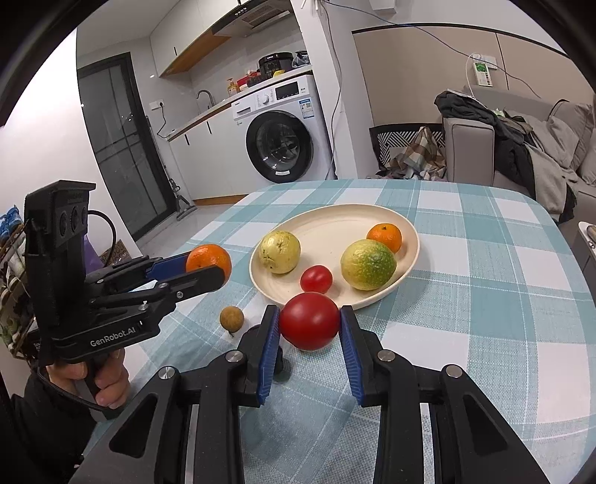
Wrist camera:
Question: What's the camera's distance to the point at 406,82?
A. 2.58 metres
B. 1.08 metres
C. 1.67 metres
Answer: B

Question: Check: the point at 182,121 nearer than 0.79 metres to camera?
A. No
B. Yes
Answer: A

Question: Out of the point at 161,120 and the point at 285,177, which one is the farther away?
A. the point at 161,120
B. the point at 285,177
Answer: A

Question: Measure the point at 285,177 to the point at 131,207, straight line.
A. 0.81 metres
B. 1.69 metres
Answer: B

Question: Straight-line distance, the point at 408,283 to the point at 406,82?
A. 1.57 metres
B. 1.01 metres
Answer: A

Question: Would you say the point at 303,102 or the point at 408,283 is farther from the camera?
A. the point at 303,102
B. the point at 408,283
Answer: A

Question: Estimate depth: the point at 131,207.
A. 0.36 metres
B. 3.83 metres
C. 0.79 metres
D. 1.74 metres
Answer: D

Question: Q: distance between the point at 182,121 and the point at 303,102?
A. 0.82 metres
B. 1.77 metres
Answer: B

